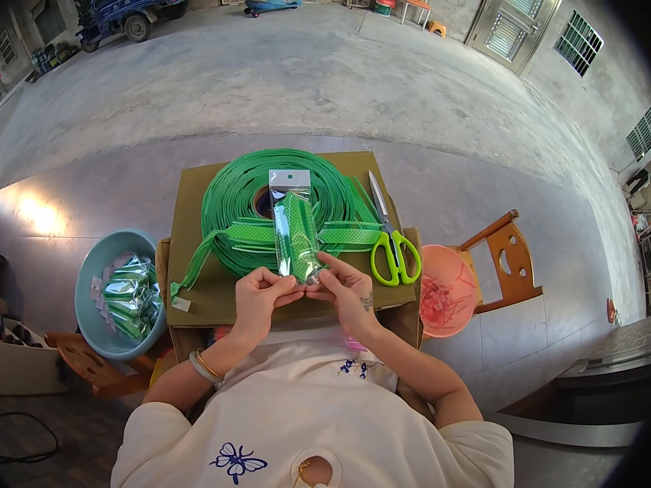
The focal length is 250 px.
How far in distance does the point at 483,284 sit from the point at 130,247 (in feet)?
4.560

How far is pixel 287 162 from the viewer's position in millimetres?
456

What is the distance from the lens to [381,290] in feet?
1.393

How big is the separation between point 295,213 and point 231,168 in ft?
0.554

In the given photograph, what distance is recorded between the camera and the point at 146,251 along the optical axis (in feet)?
1.887

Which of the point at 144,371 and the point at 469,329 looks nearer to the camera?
the point at 144,371

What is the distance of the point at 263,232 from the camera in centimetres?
36.8

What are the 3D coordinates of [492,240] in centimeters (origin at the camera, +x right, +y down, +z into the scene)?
(49.2, -1.2, 61.4)

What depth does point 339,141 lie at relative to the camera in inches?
47.37

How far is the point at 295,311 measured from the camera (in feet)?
1.376

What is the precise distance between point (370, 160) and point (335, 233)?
0.231 metres

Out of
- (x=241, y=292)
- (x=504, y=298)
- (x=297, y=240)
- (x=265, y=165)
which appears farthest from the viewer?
(x=504, y=298)

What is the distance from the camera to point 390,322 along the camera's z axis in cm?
47.8

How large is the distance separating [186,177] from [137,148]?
1060 mm

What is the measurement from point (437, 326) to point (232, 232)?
1.895 ft

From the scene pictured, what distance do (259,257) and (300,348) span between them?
0.506ft

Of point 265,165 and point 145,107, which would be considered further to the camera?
point 145,107

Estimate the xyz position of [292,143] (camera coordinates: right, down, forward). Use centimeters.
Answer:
(-16.0, -50.5, 117.1)

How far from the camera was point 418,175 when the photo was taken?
117.9 cm

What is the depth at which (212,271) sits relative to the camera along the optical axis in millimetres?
436

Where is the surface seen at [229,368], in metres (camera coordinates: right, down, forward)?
(-0.129, 0.171, 0.294)

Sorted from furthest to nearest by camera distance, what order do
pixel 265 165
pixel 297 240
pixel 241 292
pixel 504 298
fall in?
1. pixel 504 298
2. pixel 265 165
3. pixel 297 240
4. pixel 241 292

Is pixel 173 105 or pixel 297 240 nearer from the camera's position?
pixel 297 240
